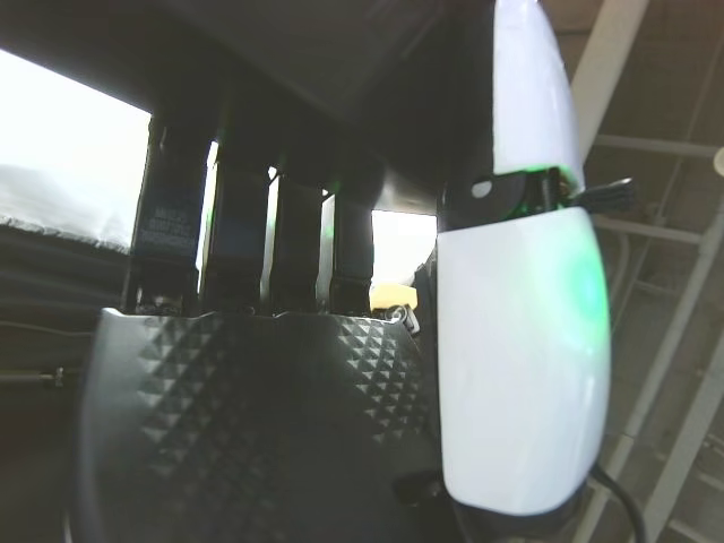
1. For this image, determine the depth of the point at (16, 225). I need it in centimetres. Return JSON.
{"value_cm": 30.6}
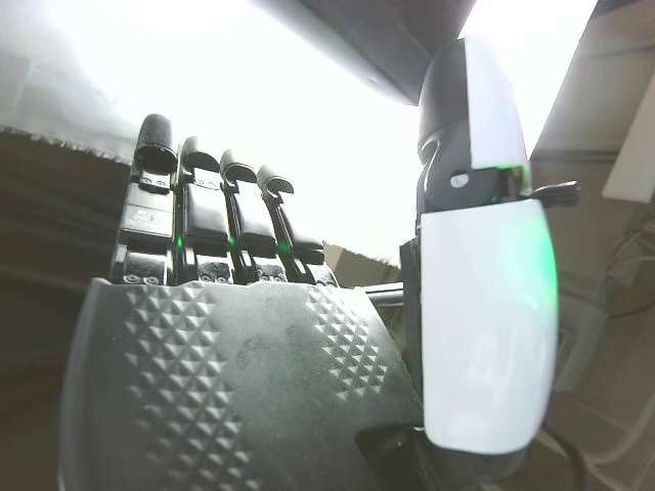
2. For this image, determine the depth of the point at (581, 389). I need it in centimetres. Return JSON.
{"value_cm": 159.3}
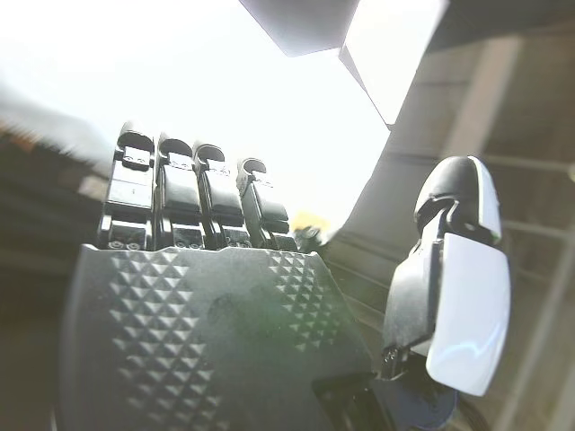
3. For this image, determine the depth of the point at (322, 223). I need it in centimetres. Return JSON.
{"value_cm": 49.1}
